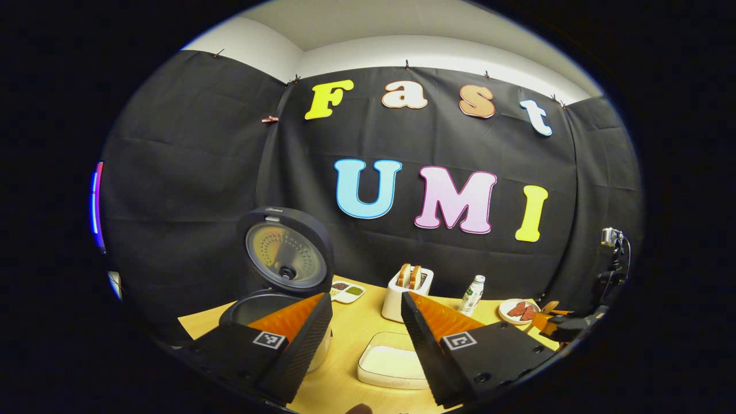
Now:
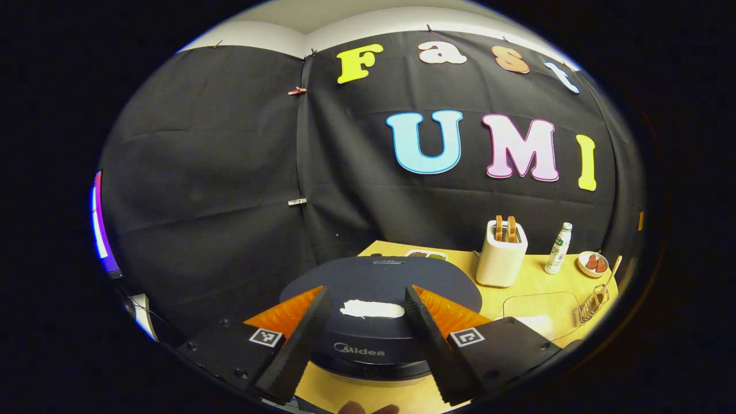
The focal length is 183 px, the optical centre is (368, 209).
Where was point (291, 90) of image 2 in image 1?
[265, 118]
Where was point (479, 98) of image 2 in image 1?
[423, 148]
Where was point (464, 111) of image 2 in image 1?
[404, 162]
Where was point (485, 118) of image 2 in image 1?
[423, 170]
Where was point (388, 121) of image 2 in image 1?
[336, 165]
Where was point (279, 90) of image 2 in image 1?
[254, 117]
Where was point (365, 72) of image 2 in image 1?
[330, 111]
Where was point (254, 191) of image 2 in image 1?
[216, 208]
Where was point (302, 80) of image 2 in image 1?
[278, 108]
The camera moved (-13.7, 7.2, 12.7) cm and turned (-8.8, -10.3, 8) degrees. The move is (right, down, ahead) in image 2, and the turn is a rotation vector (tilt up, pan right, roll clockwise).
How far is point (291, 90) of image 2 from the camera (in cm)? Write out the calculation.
Same point in image 1: (265, 118)
Lens distortion: too large to triangulate
Estimated depth: about 78.6 cm
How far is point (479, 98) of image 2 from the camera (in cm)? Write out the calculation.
Same point in image 1: (423, 148)
Lens distortion: too large to triangulate
Estimated depth: about 52.7 cm
